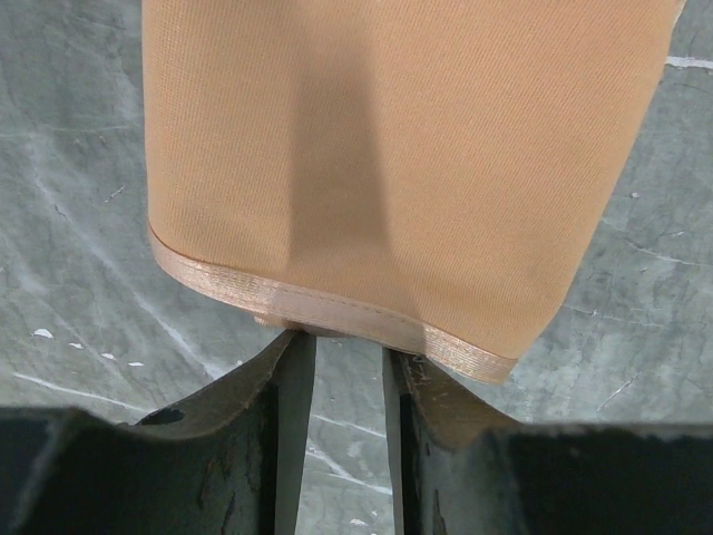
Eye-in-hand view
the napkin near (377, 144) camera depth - 9.6 cm
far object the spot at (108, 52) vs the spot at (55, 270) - the spot at (55, 270)
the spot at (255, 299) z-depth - 11.1 cm
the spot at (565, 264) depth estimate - 10.9 cm
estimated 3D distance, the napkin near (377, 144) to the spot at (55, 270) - 10.9 cm
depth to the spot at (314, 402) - 17.0 cm
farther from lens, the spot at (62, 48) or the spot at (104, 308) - the spot at (104, 308)
